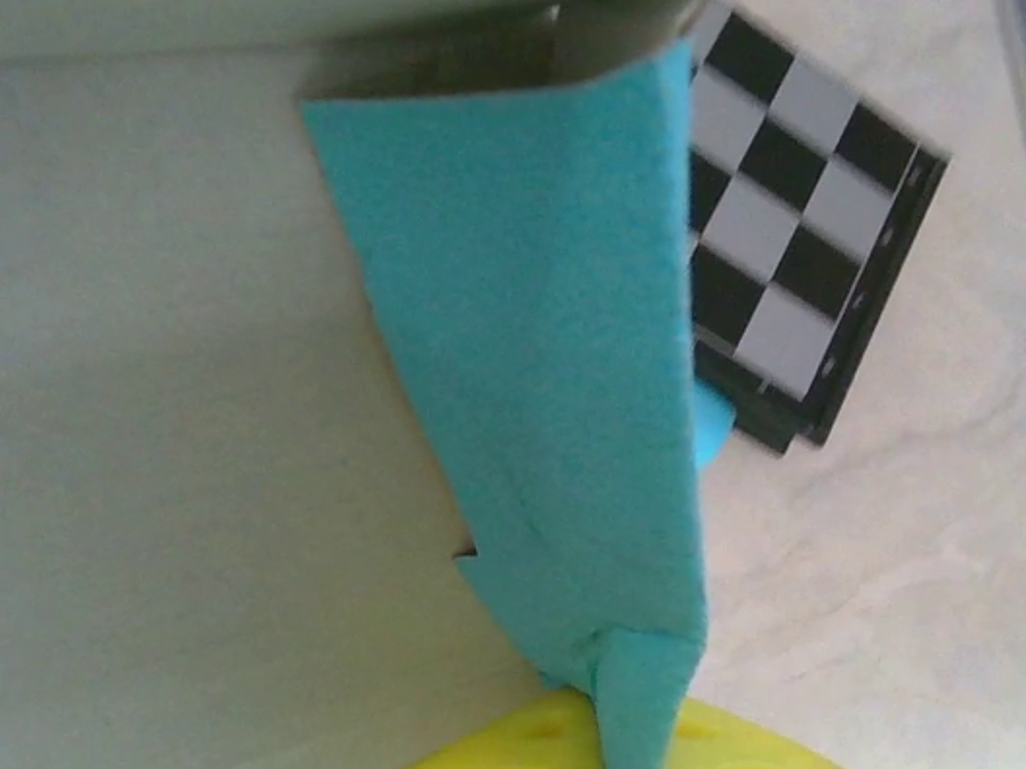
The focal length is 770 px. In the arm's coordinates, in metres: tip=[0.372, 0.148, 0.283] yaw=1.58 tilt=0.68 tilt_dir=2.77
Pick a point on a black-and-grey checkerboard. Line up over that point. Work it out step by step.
Black-and-grey checkerboard: pixel (799, 247)
Going straight down, the gripper lands at: (445, 618)
Gap right in the image ≈ 0.163 m
Gap up in the image ≈ 0.176 m
Image right, in the arm's axes = (cos(yaw), sin(yaw)) = (cos(1.58), sin(1.58)) = (-0.009, 1.000)
Image up, in the arm's axes = (-sin(yaw), cos(yaw)) = (-1.000, -0.009)
Move = gap right * image right + gap up * image up = 0.163 * (-0.009, 1.000) + 0.176 * (-1.000, -0.009) = (-0.177, 0.161) m
Target = tip + move = (0.372, 0.148) + (-0.177, 0.161) = (0.195, 0.309) m
Distance to move = sqrt((-0.177)^2 + 0.161^2) = 0.239 m
Lined up before moving (within 0.02 m)? 0.239 >= 0.02, so no
